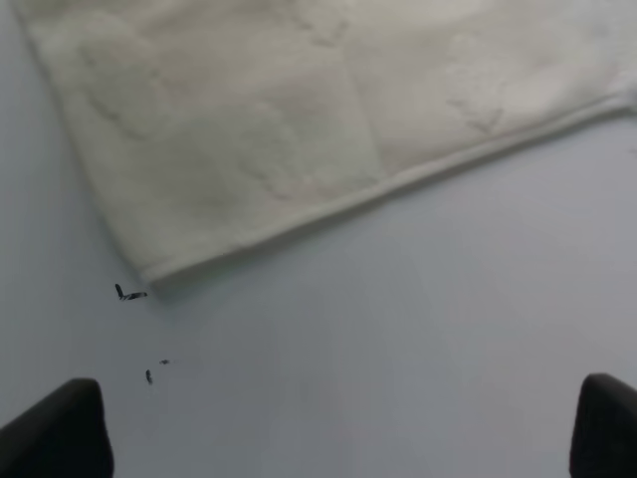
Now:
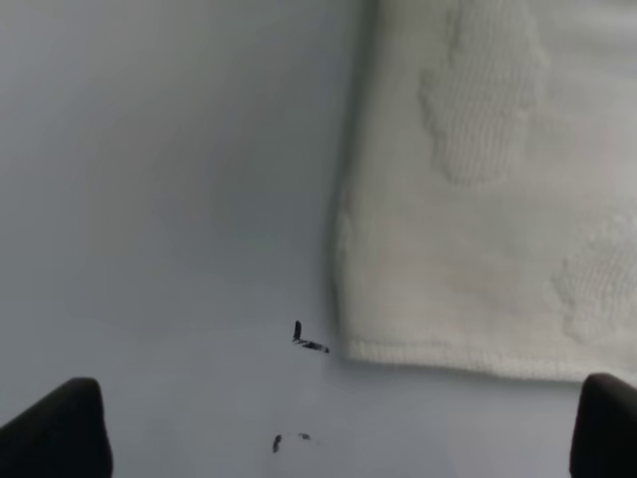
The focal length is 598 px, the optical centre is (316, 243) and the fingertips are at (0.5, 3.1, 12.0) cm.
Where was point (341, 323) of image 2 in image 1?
[132, 266]
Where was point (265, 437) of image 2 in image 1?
[137, 376]
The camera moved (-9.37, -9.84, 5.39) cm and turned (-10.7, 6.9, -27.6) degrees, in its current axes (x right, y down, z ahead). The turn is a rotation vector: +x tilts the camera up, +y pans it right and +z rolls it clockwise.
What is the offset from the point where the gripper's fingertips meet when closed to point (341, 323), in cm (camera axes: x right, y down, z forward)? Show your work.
Same point in image 1: (132, 266)
Lens distortion: small
Corrected for the turn = (132, 266) rotated by (10.7, -6.9, 27.6) degrees = (85, 44)
Parallax in y = 44 - 323 = -279 px
Pixels from centre = 44 - 243 = -199 px
Depth = (focal length * move down - pixels from centre * move ahead) / parallax = (598 * (-9.84) - (-199) * 5.39) / (-279) = (-5884.32 - (-1072.61)) / (-279) = -4811.71 / (-279) = 17.2 cm
Right of the camera = (x - centre x) * depth / focal length = (341 - 316) * 17.2 / 598 = 0.7 cm
Down from the camera = (y - centre y) * depth / focal length = (323 - 243) * 17.2 / 598 = 2.3 cm
Offset = (right, down, depth) - fingertips = (0.7, 2.3, 17.2) - (0.5, 3.1, 12.0) = (0.2, -0.8, 5.2) cm
If I closed now, would that point be between the fingertips? no
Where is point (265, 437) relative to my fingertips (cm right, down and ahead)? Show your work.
Same point in image 1: (137, 376)
Lens distortion: small
Corrected for the turn = (137, 376) rotated by (10.7, -6.9, 27.6) degrees = (43, 151)
Parallax in y = 151 - 437 = -286 px
Pixels from centre = 151 - 243 = -92 px
Depth = (focal length * move down - pixels from centre * move ahead) / parallax = (598 * (-9.84) - (-92) * 5.39) / (-286) = (-5884.32 - (-495.88)) / (-286) = -5388.44 / (-286) = 18.8 cm
Right of the camera = (x - centre x) * depth / focal length = (265 - 316) * 18.8 / 598 = -1.6 cm
Down from the camera = (y - centre y) * depth / focal length = (437 - 243) * 18.8 / 598 = 6.1 cm
Offset = (right, down, depth) - fingertips = (-1.6, 6.1, 18.8) - (0.5, 3.1, 12.0) = (-2.1, 3.0, 6.8) cm
If I closed now, would that point be between the fingertips? no
